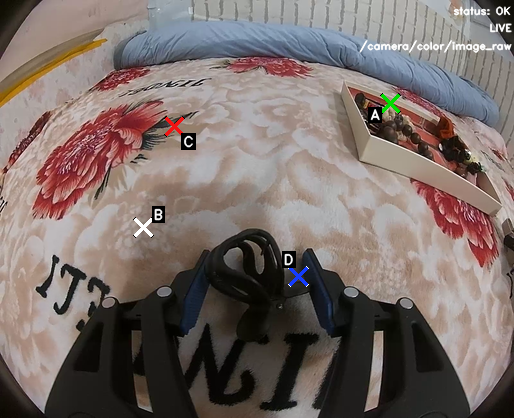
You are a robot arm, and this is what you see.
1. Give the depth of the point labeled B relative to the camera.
That's 13.5 cm.
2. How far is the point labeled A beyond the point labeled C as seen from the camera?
Something like 8.2 cm.
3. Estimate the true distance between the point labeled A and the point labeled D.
Close to 40.8 cm.
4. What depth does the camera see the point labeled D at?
I'd estimate 11.8 cm.
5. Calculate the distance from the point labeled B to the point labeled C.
Roughly 14.7 cm in a straight line.
